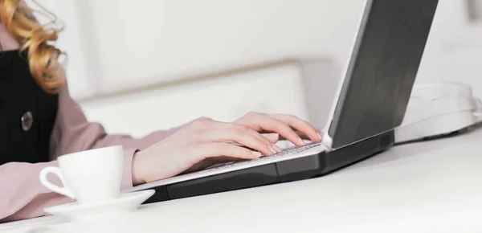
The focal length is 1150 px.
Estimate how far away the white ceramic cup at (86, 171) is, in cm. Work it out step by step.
Edges: (40, 181), (123, 167)
Actual span ≈ 9.4 cm
Span in the image = √((123 − 40)² + (181 − 167)²) = 84 px
Distance from the camera = focal length × actual span / span in the image = 1150 × 9.4 / 84 = 128.7 cm
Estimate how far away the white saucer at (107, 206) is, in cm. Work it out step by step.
Edges: (46, 212), (155, 192)
Actual span ≈ 11.9 cm
Span in the image = √((155 − 46)² + (212 − 192)²) = 111 px
Distance from the camera = focal length × actual span / span in the image = 1150 × 11.9 / 111 = 123.3 cm
